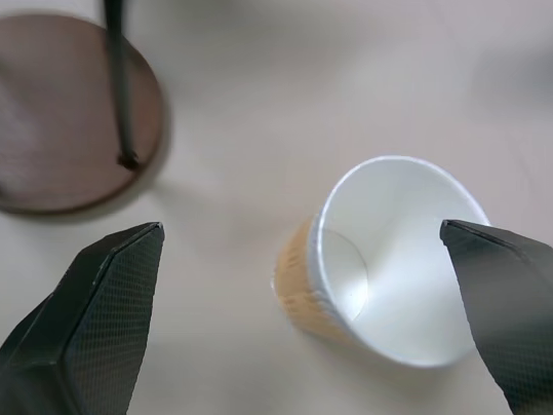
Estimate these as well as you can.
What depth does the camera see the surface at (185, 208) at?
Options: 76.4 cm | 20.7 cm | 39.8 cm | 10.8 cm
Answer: 20.7 cm
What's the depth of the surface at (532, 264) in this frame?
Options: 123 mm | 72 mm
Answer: 72 mm
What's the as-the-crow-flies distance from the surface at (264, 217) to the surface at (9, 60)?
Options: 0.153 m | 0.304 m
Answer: 0.153 m
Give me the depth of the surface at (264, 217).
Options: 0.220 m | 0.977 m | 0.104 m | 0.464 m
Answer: 0.220 m
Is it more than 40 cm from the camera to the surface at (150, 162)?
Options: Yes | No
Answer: No
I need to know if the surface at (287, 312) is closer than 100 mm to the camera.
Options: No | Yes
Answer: No
